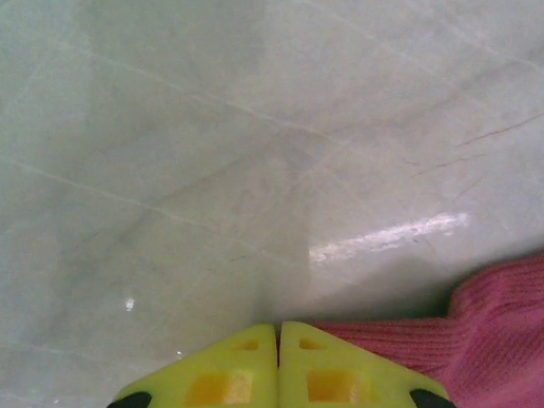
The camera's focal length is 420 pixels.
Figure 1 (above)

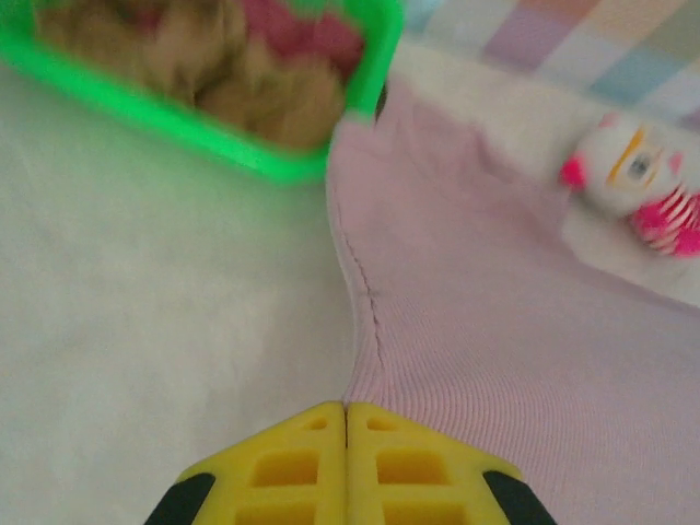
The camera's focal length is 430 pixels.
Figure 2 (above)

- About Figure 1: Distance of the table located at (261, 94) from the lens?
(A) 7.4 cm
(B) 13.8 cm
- A
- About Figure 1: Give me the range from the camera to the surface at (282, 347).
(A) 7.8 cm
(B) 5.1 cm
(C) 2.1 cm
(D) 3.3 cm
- A
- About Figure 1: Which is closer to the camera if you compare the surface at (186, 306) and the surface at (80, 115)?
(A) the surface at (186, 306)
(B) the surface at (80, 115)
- B
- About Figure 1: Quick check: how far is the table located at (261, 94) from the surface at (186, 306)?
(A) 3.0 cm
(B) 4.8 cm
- B
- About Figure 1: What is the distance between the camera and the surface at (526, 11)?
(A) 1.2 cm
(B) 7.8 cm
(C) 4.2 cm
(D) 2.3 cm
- B
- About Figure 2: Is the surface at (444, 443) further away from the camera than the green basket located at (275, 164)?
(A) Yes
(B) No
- B
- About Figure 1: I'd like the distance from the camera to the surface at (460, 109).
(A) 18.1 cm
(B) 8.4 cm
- B
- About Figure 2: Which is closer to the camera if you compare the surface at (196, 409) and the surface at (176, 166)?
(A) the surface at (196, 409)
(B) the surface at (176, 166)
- A
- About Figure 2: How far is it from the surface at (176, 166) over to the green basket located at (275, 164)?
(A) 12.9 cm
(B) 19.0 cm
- A
